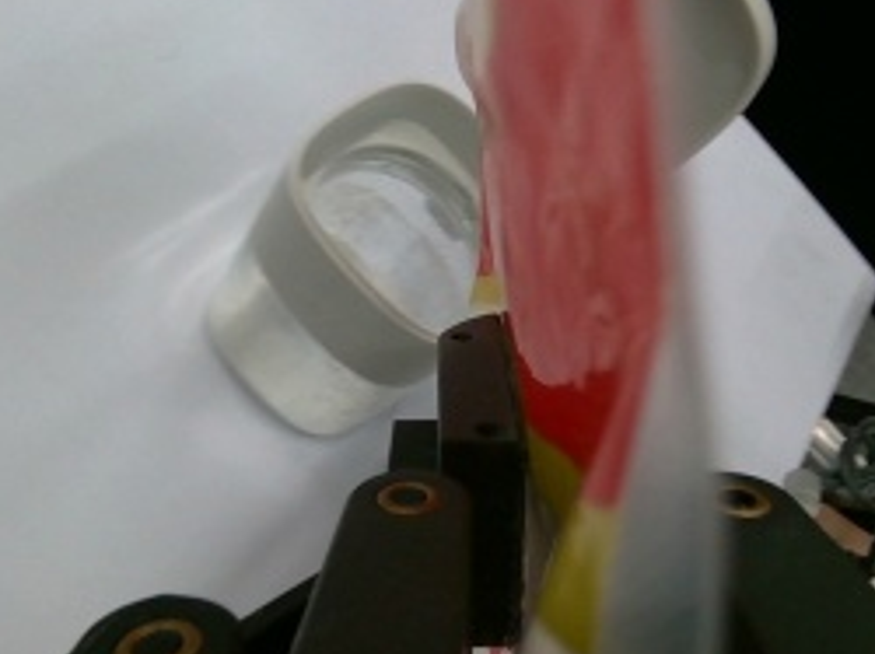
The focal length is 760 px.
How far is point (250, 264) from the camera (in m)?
0.227
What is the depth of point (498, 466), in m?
0.093
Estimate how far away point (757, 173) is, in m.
0.469
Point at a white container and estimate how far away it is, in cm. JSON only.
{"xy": [348, 285], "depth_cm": 19.5}
